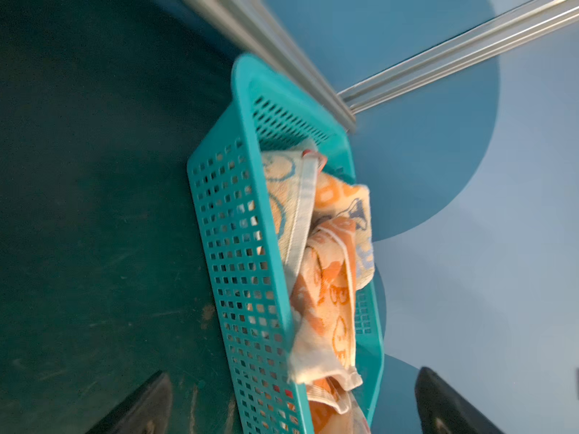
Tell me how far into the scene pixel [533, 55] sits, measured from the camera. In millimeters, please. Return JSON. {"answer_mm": 324}
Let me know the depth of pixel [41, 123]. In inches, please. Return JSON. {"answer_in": 6}
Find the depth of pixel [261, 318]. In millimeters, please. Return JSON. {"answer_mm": 190}
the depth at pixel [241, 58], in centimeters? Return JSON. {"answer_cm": 16}
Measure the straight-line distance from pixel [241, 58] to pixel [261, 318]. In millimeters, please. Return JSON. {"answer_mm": 174}
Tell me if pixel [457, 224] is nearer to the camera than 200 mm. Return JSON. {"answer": false}
